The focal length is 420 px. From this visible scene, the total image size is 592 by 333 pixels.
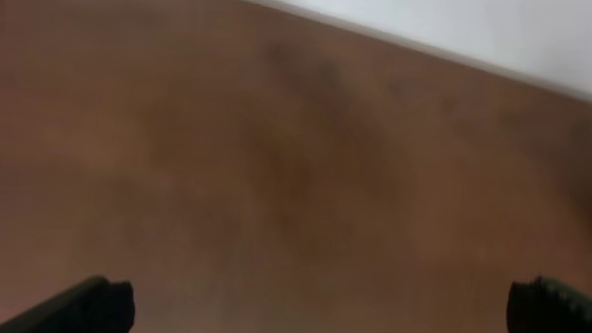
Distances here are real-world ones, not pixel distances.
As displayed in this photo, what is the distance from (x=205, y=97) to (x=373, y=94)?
26.1cm

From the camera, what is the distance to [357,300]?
0.532 metres

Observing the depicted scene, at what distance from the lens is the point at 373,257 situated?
0.556 m

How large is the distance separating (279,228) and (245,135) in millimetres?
142

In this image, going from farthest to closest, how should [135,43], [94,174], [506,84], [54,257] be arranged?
[506,84] > [135,43] > [94,174] > [54,257]

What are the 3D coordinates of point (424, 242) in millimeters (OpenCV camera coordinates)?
(178, 106, 575)

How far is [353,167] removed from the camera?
23.81 inches

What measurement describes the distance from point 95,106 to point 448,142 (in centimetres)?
51.9

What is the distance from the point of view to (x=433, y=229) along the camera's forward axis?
584mm

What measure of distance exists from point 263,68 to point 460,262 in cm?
40.7

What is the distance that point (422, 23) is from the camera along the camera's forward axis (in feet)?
2.160

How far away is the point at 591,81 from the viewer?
27.04 inches

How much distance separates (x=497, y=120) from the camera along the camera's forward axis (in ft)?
2.227

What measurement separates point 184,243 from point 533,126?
1.925ft

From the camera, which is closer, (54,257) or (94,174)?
(54,257)

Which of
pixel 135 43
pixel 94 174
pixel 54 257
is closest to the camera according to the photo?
pixel 54 257

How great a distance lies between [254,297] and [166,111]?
283 millimetres

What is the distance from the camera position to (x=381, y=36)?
2.304 feet

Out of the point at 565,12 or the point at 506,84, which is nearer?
the point at 565,12

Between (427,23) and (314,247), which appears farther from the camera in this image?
(427,23)

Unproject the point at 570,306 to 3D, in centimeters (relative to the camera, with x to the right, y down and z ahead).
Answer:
(5.3, 2.7, 7.7)

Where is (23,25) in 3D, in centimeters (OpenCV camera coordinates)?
(-39.2, -20.5, 61.9)

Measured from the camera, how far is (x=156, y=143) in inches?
22.70
